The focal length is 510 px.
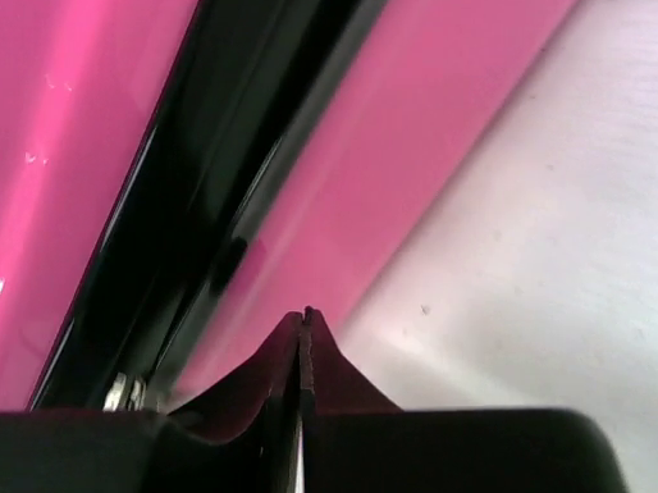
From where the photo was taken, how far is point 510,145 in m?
0.192

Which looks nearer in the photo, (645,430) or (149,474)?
(149,474)

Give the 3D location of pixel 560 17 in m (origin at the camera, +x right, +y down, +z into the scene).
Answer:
(0.080, -0.079, 0.175)

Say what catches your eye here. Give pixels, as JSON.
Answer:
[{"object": "pink shell", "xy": [39, 137]}]

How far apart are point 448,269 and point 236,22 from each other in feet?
0.422

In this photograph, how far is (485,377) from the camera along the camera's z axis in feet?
0.621

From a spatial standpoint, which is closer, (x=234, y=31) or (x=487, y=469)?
(x=487, y=469)

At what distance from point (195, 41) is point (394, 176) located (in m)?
0.085

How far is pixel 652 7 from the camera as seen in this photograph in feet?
0.543

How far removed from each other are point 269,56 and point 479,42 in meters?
0.074

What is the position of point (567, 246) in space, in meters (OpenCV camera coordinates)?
(0.083, 0.000, 0.176)

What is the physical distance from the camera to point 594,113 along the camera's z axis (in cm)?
17.4

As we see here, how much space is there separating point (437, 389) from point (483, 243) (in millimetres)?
61

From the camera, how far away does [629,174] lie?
0.166m

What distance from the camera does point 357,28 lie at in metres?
0.126

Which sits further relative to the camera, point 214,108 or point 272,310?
point 272,310

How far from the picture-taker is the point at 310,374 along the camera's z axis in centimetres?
9.5

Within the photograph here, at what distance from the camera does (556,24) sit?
0.177 m
